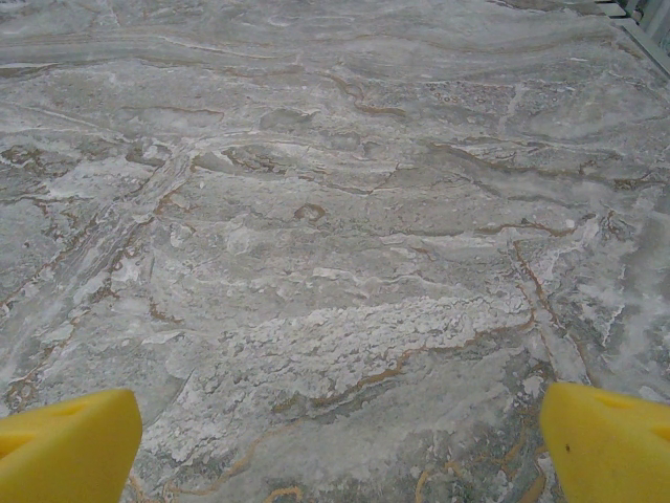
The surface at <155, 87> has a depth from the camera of 276 mm.
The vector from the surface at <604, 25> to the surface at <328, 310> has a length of 323 mm.
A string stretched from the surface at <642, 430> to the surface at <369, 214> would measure 146 mm.
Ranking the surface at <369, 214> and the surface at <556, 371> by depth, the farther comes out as the surface at <369, 214>.
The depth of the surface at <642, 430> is 68 mm.
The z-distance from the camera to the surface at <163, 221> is 202 mm.
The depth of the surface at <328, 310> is 170 mm.
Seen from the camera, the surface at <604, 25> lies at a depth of 313 mm.
